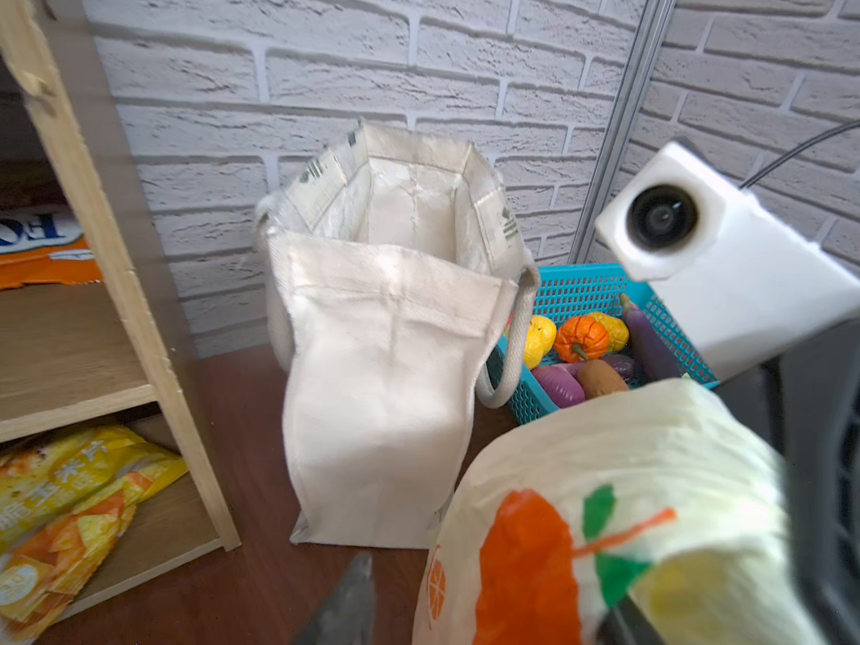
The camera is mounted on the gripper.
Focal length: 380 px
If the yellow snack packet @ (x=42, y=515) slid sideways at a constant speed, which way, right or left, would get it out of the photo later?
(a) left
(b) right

b

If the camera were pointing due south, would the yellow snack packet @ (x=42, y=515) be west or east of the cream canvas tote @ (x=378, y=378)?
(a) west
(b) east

b

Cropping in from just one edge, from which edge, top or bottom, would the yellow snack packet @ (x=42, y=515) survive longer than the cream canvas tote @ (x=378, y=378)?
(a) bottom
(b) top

b

